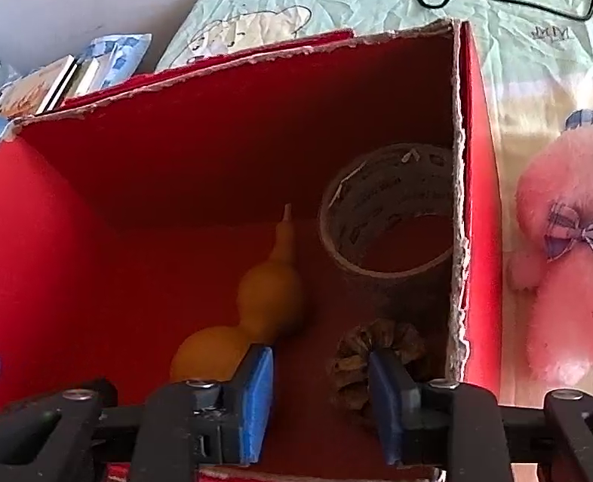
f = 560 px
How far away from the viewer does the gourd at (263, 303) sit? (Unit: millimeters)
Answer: 297 mm
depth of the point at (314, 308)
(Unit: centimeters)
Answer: 32.2 cm
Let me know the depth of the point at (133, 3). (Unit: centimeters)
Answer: 73.4 cm
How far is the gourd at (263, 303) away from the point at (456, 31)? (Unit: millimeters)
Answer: 167 mm
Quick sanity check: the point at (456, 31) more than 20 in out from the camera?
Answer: no
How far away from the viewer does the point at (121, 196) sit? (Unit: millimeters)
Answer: 389 mm
